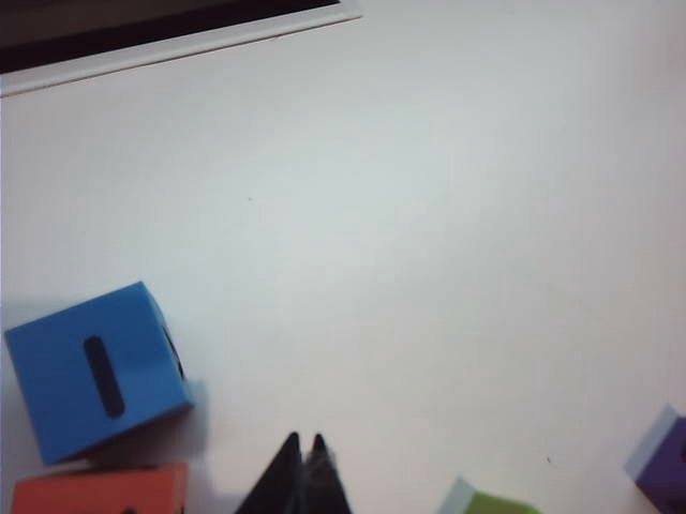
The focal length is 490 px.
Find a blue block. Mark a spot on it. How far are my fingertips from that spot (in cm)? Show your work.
Where the fingertips would meet: pixel (304, 453), depth ≈ 9.5 cm
Blue block: pixel (98, 369), depth ≈ 18.1 cm
Forward = object depth − fingertip depth = 18.1 − 9.5 = 8.6 cm
Right of the fingertips ≈ -8.4 cm
Down from the fingertips ≈ 0.3 cm
Distance = √(forward² + right² + down²) = √(8.6² + (-8.4)² + 0.3²) = 12.0 cm
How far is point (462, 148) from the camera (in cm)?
31.3
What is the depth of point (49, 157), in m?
0.254
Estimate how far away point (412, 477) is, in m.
0.241
